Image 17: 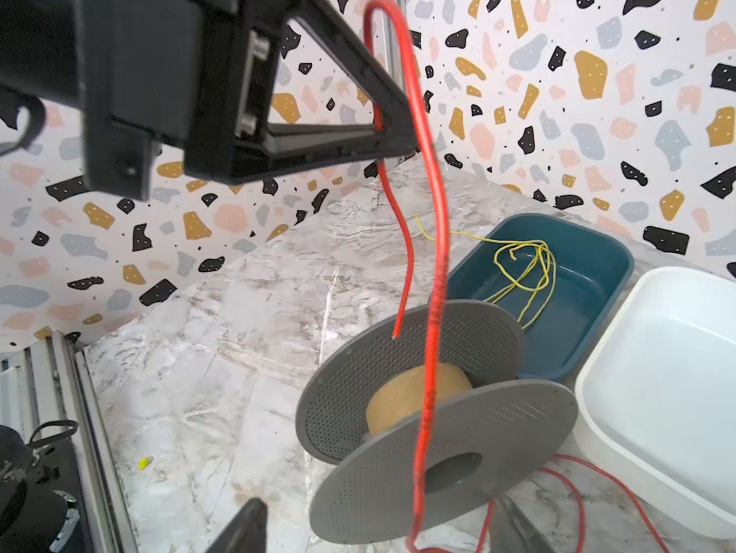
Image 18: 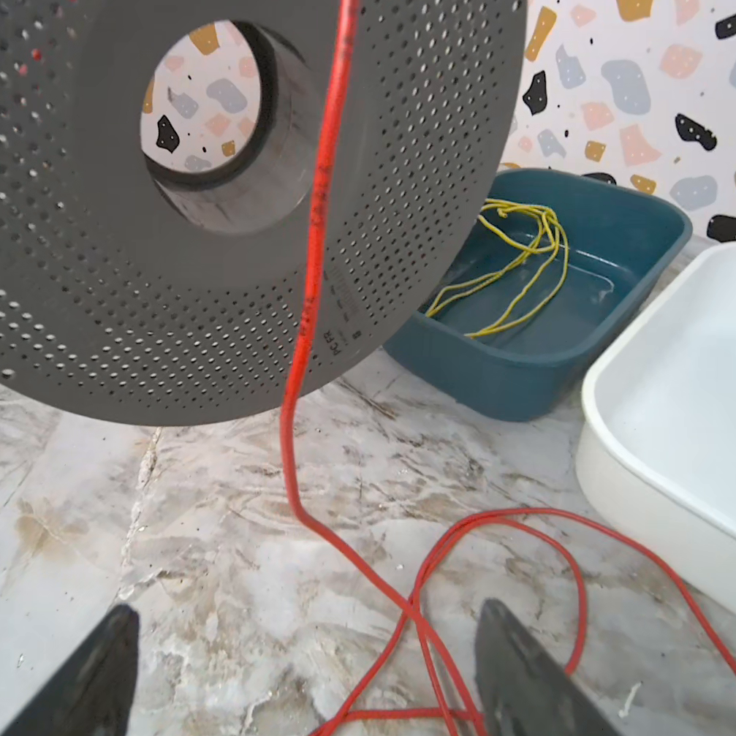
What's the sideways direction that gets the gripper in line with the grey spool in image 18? Left
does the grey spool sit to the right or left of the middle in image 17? Right
